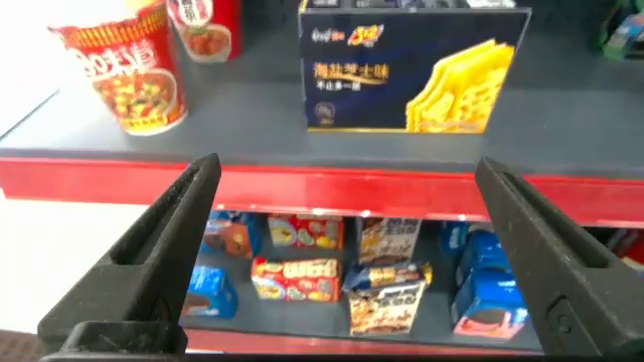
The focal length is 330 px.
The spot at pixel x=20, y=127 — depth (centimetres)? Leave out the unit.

31.4

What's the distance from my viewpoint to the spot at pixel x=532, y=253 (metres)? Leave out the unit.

0.091

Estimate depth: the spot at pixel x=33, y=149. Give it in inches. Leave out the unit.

11.4

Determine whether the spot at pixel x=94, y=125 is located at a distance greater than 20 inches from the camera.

no

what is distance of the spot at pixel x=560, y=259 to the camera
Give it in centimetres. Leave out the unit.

7.9

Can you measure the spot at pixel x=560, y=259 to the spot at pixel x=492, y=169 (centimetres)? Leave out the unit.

4.6

